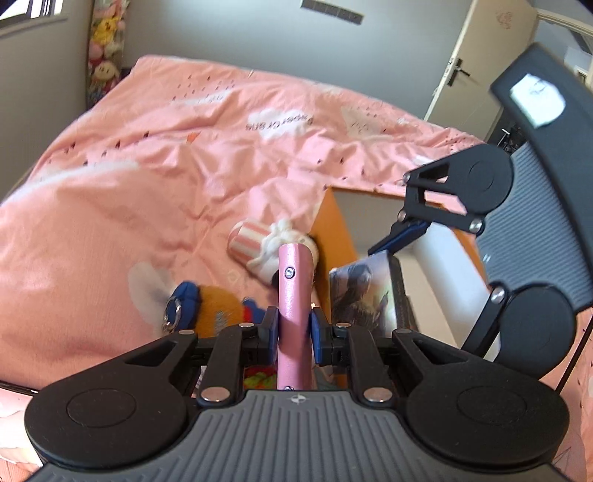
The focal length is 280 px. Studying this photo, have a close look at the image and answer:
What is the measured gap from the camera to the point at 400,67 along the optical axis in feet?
5.299

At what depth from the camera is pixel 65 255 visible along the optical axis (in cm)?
15.3

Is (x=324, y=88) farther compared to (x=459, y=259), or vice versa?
(x=324, y=88)

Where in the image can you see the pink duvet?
(148,167)

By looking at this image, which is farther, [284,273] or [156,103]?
[156,103]

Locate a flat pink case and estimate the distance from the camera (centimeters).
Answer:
(293, 304), 14.0 centimeters

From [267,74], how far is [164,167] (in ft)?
2.665

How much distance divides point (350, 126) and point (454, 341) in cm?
70.0

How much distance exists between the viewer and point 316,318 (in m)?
0.127

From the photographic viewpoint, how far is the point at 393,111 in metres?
1.058

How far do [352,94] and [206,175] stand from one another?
2.983 feet

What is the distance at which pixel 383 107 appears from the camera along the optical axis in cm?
104.5

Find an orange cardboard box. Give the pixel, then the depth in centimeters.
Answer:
(330, 237), 32.9 centimeters

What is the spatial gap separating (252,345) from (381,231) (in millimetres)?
370

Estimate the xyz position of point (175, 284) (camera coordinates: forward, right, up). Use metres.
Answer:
(0.257, -0.122, -0.038)

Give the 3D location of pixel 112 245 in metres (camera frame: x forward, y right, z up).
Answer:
(0.198, -0.158, 0.001)

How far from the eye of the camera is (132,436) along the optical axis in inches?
1.55

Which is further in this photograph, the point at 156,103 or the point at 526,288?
the point at 156,103

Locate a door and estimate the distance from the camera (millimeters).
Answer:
(478, 66), 1461 millimeters

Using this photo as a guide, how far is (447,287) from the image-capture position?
0.391 metres

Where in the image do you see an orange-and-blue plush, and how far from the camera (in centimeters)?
(207, 304), 22.3 centimeters

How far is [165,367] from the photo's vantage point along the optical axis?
66mm
